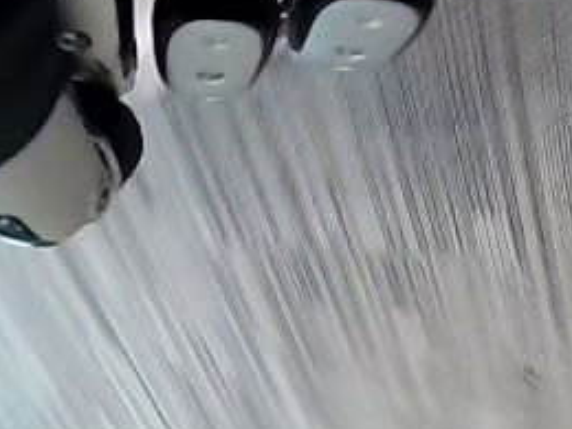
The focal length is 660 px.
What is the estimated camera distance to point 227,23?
0.373ft

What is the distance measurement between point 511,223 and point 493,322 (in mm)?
142

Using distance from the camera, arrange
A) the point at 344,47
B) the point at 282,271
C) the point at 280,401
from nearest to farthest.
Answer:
the point at 344,47 → the point at 282,271 → the point at 280,401

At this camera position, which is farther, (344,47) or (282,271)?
(282,271)

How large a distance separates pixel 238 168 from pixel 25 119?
0.717 m

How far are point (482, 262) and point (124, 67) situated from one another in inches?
25.65

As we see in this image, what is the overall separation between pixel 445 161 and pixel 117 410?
2.982 feet

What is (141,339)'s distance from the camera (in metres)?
1.135

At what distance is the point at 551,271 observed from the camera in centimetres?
73.3

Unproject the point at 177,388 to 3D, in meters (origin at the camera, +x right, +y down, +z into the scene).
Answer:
(-0.193, 0.306, 1.178)

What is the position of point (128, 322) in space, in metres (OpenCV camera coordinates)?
(-0.268, 0.185, 1.118)

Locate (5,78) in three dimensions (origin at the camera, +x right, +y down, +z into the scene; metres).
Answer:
(-0.040, -0.020, 0.089)

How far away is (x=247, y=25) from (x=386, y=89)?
569mm

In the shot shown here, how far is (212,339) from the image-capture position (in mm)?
1049

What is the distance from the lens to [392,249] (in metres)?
0.796

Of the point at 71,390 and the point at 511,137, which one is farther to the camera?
the point at 71,390

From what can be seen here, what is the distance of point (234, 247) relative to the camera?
2.963ft

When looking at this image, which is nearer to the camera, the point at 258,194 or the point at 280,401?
the point at 258,194

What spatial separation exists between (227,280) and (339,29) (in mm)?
839

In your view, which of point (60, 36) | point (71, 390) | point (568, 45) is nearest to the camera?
point (60, 36)

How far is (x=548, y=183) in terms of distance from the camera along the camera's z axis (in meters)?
0.671

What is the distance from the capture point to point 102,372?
4.139 ft

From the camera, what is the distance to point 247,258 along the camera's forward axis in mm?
905
